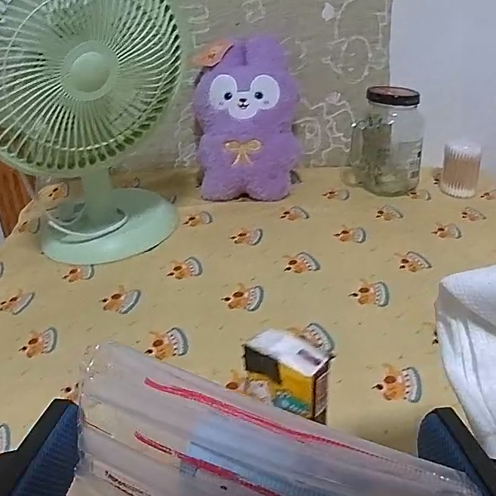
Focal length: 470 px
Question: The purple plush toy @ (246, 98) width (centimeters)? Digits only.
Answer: 12.1

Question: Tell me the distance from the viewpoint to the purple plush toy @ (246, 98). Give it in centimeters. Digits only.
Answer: 55.5

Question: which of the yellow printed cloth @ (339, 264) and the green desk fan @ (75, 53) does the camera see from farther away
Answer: yellow printed cloth

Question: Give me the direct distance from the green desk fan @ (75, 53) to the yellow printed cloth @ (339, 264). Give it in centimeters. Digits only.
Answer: 31.8

